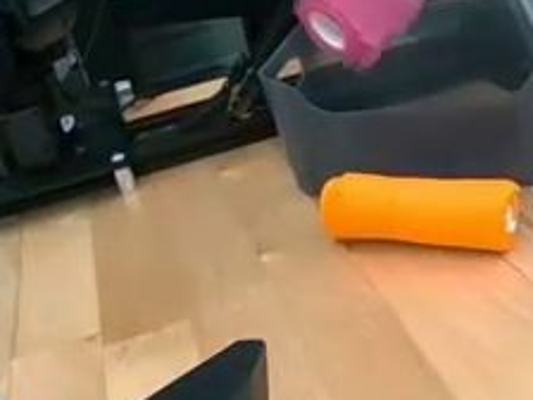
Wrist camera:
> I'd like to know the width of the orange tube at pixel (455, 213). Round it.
About 0.04 m.
